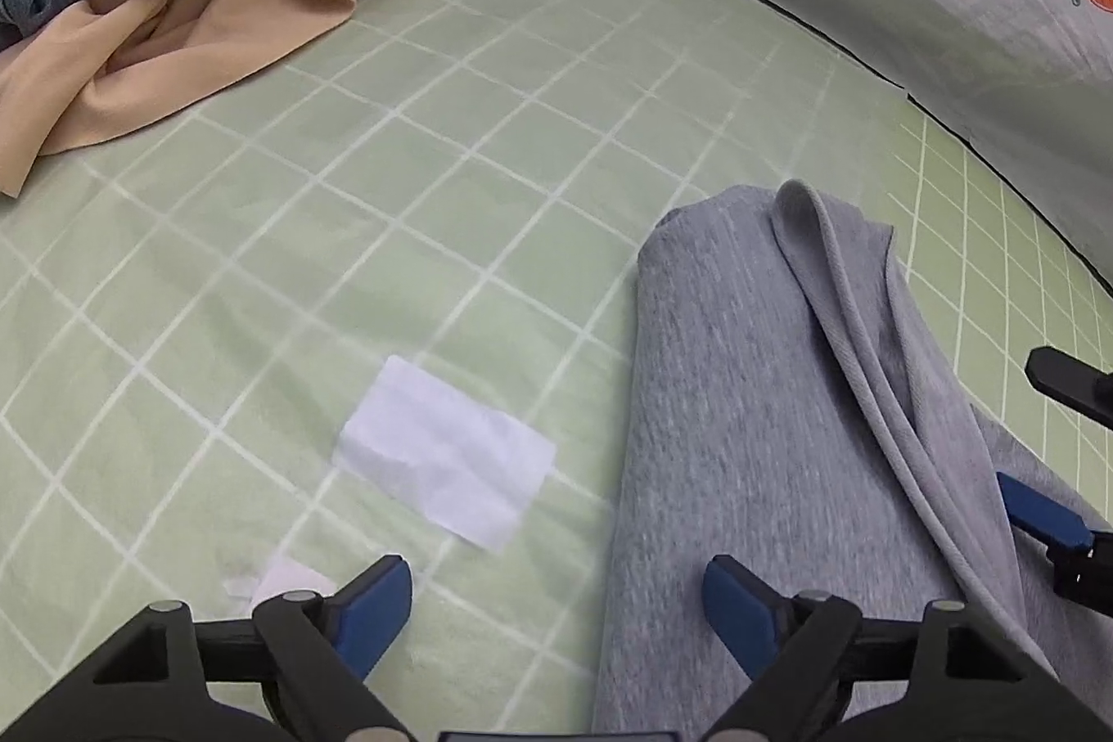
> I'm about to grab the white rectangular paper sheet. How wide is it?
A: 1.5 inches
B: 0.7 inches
A
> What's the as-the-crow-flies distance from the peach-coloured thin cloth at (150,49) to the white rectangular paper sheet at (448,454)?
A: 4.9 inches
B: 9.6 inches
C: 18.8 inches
B
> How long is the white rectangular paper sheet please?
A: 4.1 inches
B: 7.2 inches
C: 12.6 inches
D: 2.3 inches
D
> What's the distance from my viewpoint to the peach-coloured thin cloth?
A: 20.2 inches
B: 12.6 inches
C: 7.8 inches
C
